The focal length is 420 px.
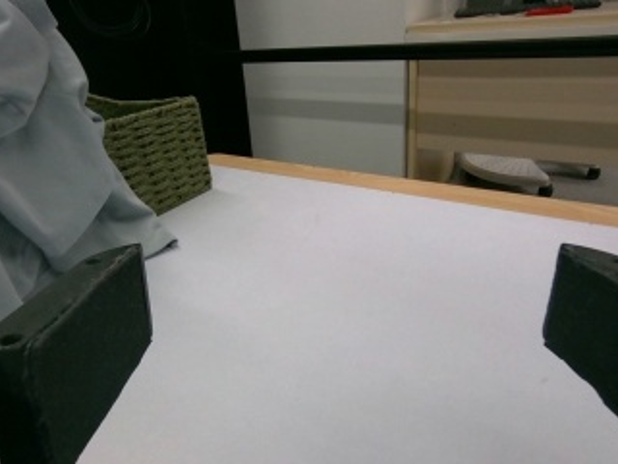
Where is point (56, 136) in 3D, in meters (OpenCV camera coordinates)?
(-0.209, -0.080, 0.346)

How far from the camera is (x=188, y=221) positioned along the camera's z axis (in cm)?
47.5

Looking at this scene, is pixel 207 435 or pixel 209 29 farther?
pixel 209 29

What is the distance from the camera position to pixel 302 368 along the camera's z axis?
26.6 centimetres

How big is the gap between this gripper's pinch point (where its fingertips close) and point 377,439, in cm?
14.9

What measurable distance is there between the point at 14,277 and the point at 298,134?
1.578 m

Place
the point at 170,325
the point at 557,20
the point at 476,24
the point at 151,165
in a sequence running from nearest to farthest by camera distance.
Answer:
the point at 170,325
the point at 151,165
the point at 557,20
the point at 476,24

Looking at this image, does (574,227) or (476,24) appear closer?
(574,227)

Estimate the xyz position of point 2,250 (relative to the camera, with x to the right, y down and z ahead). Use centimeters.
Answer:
(-24.0, 1.4, 32.7)

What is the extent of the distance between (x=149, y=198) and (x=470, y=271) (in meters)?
0.351

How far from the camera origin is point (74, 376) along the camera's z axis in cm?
6.7

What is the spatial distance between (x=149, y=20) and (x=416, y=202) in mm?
1519

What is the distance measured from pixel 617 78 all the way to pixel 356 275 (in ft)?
4.043

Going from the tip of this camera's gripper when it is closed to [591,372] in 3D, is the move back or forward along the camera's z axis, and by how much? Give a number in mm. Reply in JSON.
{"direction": "back", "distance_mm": 32}

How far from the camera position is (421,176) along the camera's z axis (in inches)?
66.87

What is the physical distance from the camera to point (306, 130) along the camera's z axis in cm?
180.1

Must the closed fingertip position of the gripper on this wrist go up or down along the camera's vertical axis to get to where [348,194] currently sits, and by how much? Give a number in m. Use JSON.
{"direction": "up", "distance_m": 0.052}

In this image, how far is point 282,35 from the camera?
5.338 feet

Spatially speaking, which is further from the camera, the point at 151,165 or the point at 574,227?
the point at 151,165

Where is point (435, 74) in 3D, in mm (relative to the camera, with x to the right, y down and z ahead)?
(429, -534, 1419)

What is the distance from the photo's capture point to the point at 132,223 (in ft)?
1.355

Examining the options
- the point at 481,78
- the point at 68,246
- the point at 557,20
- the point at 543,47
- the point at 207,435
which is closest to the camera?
the point at 207,435

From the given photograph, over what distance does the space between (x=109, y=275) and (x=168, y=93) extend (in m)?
1.803

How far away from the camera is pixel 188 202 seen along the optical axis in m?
0.528

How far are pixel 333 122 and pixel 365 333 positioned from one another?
5.002ft

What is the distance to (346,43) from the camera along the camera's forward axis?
152.3 centimetres

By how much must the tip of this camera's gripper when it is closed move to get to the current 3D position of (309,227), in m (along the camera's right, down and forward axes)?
(-0.008, -0.012, 0.326)
